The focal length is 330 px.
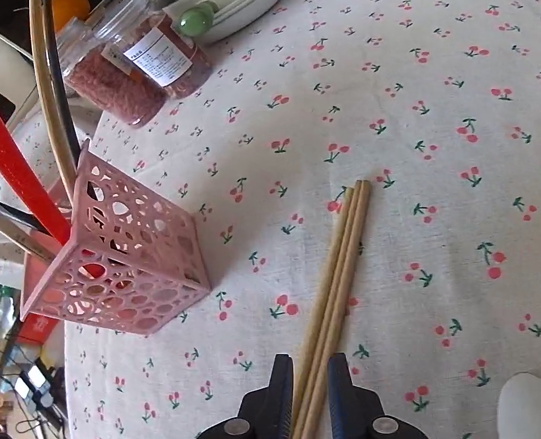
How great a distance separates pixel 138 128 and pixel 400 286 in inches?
13.01

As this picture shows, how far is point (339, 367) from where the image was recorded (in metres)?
0.10

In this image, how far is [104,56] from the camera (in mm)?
271

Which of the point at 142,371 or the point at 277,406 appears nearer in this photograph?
the point at 277,406

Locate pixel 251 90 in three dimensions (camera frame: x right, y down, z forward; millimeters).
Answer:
(-19, -114, 271)

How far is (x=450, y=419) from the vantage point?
10.9cm

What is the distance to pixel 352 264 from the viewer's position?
0.17 metres

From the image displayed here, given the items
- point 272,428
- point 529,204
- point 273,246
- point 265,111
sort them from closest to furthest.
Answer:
point 272,428, point 529,204, point 273,246, point 265,111

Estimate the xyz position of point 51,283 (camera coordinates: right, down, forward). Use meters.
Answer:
(-0.113, 0.026, 0.138)

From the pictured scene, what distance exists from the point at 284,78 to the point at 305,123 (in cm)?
6.2

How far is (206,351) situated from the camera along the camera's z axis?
7.56 inches

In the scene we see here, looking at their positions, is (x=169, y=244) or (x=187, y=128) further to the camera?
(x=187, y=128)

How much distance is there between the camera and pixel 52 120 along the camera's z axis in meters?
0.14

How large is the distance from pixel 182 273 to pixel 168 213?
0.05 m

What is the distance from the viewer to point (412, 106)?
7.39 inches

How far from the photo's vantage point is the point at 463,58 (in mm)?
183

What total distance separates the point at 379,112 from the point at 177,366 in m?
0.21

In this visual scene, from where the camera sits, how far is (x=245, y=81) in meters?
0.28

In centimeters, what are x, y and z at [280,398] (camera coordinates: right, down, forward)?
(0.2, 5.2, 8.6)

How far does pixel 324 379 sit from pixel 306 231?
84 mm

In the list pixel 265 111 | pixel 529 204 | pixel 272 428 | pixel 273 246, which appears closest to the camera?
pixel 272 428

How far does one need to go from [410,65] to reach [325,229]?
13.8cm
